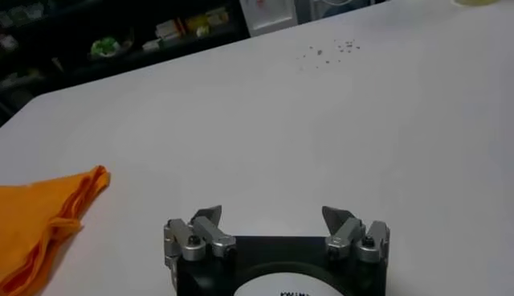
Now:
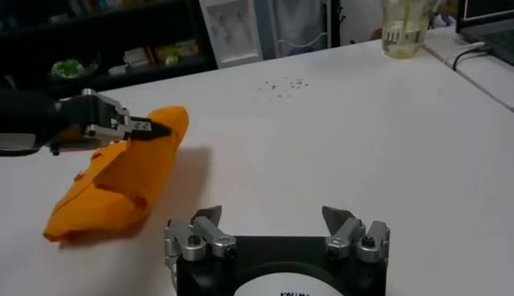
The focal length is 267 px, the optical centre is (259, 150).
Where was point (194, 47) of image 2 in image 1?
[225, 15]
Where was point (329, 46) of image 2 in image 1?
[373, 2]
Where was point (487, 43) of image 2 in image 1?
out of view
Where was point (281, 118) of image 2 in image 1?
[328, 89]
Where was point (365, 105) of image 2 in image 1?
[430, 69]
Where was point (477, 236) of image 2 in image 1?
out of view
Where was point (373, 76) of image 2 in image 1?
[439, 31]
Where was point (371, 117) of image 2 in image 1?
[440, 84]
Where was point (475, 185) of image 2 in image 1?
out of view
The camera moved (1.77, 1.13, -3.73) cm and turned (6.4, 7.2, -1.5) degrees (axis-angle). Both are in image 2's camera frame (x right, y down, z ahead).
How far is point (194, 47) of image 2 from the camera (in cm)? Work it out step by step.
Same point in image 1: (225, 15)
Lens distortion: small
With the camera's turn undone = (225, 15) rotated by (-6.4, -7.2, 1.5) degrees = (196, 47)
Disparity in x = 196 − 194 = 2 px, too small to triangulate
Estimated depth ≈ 182.2 cm
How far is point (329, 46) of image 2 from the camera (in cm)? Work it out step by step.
Same point in image 1: (373, 2)
Lens distortion: small
With the camera's turn undone = (373, 2) rotated by (-6.4, -7.2, 1.5) degrees = (334, 46)
Disparity in x = 334 − 329 = 5 px, too small to triangulate
Estimated depth ≈ 162.3 cm
